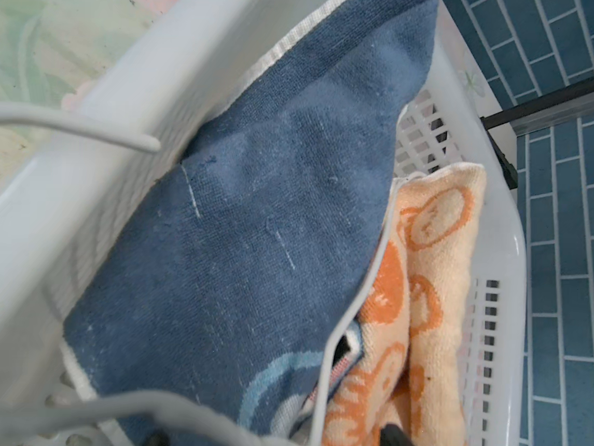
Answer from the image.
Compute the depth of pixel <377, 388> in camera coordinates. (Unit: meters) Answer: 0.167 meters.
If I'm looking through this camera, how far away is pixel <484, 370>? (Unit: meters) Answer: 0.238 meters.
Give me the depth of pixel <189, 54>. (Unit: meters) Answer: 0.095 meters.
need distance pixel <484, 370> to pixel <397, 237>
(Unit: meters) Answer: 0.113 meters.
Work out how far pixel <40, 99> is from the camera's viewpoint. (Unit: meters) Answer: 0.152 meters.
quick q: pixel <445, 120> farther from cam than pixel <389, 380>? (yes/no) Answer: Yes.
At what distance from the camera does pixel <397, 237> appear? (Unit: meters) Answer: 0.200 meters.
